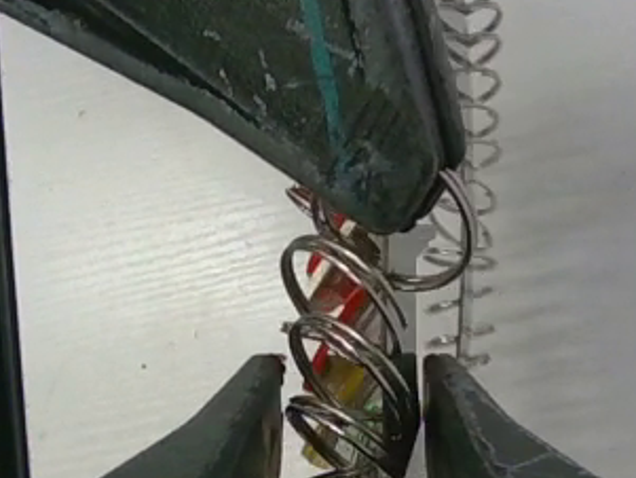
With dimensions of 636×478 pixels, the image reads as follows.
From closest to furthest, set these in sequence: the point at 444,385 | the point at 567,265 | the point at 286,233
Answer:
the point at 444,385 < the point at 567,265 < the point at 286,233

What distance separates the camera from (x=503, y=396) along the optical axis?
270 mm

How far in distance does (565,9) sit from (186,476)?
256 millimetres

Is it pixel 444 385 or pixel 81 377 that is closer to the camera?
pixel 444 385

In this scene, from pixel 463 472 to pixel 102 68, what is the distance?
0.909 feet

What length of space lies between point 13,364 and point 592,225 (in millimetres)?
215

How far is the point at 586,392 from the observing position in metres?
0.265

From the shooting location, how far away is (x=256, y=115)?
10.1 centimetres

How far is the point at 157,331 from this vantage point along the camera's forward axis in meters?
0.301

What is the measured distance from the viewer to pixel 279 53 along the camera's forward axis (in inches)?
3.82

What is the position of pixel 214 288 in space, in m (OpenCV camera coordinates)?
(-0.037, 0.018, 0.300)

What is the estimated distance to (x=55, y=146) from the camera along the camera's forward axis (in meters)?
0.327

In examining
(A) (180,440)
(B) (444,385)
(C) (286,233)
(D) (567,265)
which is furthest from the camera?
(C) (286,233)

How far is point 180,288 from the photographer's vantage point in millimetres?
303

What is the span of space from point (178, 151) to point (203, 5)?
219 millimetres

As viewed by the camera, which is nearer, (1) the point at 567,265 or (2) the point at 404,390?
(2) the point at 404,390

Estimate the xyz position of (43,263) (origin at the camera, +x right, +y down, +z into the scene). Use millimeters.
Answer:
(-103, 9, 317)

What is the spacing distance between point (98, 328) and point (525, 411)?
0.156m

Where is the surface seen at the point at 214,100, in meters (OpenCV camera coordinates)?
(-0.013, -0.017, 0.102)

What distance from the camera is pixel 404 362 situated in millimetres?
143

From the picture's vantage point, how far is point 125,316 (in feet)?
1.000

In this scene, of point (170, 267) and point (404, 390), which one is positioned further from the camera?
point (170, 267)

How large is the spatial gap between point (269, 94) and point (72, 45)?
25mm
